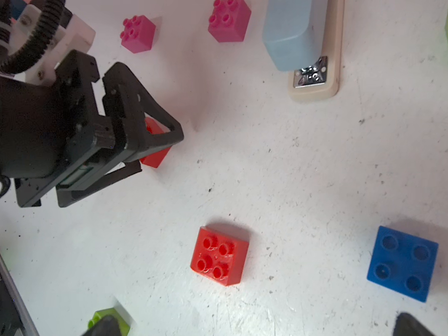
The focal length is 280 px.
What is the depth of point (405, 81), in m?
0.205
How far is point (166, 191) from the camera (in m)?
0.288
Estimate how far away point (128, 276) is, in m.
0.287
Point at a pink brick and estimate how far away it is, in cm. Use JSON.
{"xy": [231, 10], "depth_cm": 27.6}
